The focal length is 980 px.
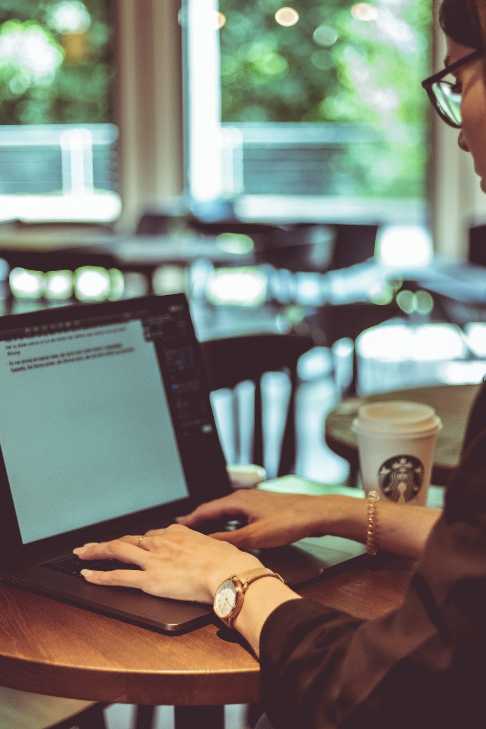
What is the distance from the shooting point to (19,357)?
1077mm

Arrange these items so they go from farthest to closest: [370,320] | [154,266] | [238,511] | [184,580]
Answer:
[154,266]
[370,320]
[238,511]
[184,580]

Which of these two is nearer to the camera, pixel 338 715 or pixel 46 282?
pixel 338 715

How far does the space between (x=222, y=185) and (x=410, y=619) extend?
6.75 m

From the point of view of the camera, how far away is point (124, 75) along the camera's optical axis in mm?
7130

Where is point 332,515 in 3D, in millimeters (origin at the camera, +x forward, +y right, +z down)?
(1080, 99, 167)

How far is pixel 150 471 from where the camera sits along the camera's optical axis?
3.83 ft

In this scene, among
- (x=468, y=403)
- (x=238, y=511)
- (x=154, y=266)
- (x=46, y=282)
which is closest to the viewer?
(x=238, y=511)

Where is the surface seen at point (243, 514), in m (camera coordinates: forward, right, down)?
(1.10, 0.00, 0.17)

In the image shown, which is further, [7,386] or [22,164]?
[22,164]

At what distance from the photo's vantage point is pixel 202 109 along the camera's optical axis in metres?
7.16

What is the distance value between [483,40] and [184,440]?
65 centimetres

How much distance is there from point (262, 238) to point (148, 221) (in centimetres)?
106

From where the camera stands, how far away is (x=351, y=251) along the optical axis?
560cm

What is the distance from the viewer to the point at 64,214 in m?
7.55

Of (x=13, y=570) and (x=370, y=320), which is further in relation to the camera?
(x=370, y=320)

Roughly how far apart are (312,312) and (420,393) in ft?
3.95

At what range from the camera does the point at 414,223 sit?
664 cm

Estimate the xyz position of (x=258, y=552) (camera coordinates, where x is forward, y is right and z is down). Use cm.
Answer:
(107, 2, 20)

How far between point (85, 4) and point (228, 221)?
2378 millimetres

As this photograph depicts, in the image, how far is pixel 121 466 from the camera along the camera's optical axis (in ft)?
3.74

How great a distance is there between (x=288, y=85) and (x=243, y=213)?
3.13 feet

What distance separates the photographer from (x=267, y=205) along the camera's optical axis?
7.17 meters
